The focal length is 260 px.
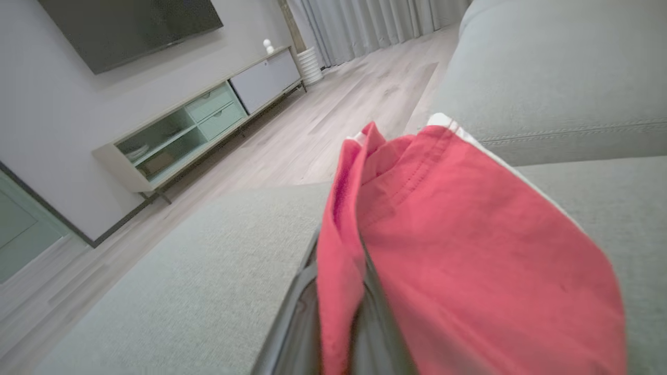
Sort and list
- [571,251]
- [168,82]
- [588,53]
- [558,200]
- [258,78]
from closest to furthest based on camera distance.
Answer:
[571,251], [558,200], [588,53], [168,82], [258,78]

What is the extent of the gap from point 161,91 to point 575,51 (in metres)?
2.439

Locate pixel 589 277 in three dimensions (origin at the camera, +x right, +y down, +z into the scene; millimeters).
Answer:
(126, 34, 122)

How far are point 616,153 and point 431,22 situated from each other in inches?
129.61

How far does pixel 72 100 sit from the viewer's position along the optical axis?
154.9 centimetres

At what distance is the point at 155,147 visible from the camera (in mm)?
1833

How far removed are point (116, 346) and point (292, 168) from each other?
46.86 inches

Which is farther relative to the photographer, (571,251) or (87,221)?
(87,221)

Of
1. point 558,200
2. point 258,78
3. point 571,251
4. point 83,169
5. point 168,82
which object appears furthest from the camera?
point 258,78

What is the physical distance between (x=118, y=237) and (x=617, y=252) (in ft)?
7.222

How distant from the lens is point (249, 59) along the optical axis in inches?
102.29

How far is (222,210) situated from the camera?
0.460 meters

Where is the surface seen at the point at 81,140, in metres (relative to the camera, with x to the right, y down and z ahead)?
(-1.631, -0.440, 1.589)

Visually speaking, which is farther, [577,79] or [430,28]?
[430,28]

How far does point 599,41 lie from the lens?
1.311 ft

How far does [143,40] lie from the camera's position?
1.787m

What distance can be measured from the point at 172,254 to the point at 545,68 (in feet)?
2.196

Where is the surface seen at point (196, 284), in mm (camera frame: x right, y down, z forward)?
(-161, 89, 299)

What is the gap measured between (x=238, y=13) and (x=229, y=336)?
3160 mm

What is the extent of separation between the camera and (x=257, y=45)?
8.781 feet

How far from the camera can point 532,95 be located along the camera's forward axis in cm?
37.6

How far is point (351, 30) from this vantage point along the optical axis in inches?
126.81
